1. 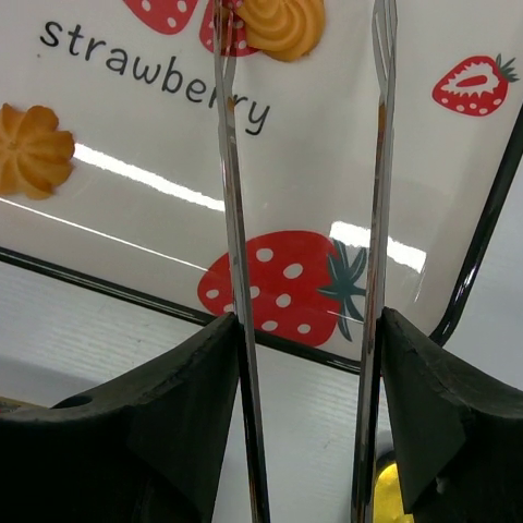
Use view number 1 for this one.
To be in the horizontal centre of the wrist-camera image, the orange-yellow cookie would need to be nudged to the right.
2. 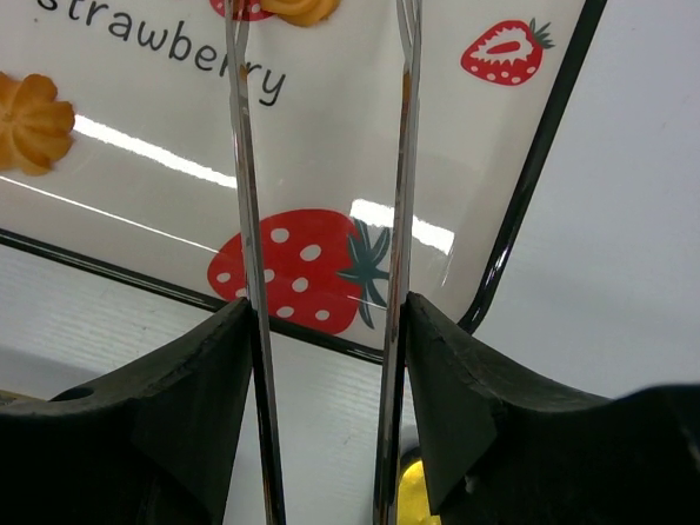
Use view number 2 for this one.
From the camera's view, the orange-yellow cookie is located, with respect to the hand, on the left.
